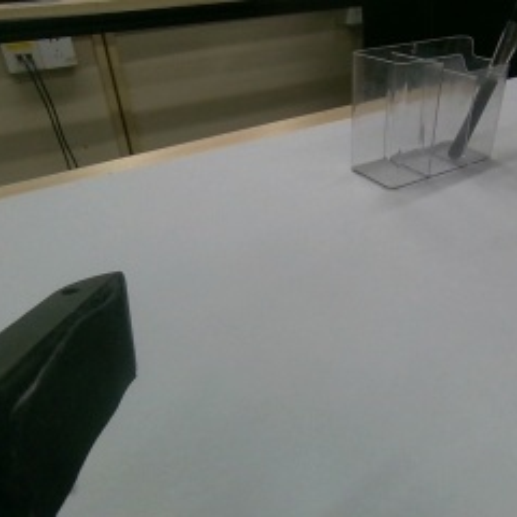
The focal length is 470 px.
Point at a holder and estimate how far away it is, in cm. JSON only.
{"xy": [429, 89], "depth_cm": 35.5}
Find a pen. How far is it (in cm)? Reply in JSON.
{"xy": [490, 80], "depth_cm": 38.5}
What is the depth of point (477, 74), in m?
0.37
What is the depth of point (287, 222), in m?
0.35
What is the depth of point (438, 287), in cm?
27.7
